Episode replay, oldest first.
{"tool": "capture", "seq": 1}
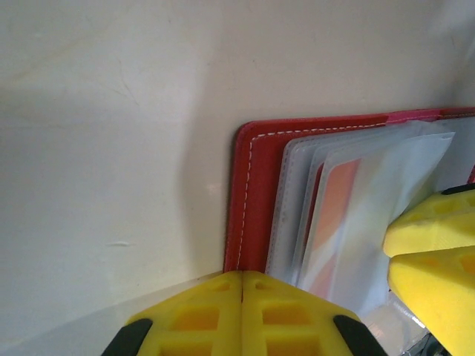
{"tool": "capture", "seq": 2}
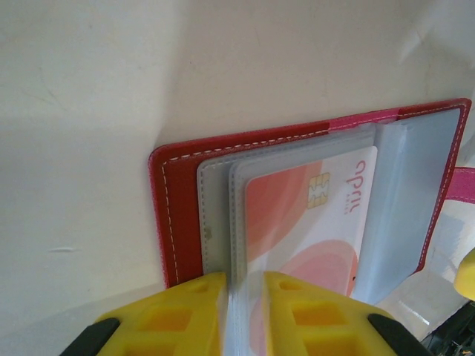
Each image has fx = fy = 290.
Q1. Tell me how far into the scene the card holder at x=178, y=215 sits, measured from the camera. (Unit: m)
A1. 0.076 metres.

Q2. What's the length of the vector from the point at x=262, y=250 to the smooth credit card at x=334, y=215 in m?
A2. About 0.031 metres, straight-line.

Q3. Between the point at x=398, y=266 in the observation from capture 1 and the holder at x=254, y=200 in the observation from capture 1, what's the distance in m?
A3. Around 0.071 metres, point to point.

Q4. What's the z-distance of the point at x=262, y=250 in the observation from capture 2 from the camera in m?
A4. Close to 0.089 metres.

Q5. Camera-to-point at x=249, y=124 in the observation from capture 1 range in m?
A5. Roughly 0.073 metres.

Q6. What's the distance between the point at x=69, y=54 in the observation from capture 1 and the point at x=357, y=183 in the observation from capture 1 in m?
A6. Roughly 0.091 metres.

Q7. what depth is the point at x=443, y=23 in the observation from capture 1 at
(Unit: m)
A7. It's about 0.103 metres away.

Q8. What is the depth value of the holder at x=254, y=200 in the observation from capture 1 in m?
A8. About 0.081 metres.

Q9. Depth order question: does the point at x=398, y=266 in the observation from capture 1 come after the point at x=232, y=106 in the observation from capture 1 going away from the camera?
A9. Yes

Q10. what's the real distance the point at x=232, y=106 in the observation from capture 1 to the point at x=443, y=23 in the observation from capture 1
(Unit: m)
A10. Looks like 0.090 metres.

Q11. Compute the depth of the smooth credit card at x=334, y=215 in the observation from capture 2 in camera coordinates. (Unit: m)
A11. Estimated at 0.103 metres.

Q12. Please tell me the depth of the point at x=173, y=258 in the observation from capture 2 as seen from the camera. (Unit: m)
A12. Approximately 0.081 metres.

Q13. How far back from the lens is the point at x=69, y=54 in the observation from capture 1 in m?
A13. Roughly 0.048 metres.

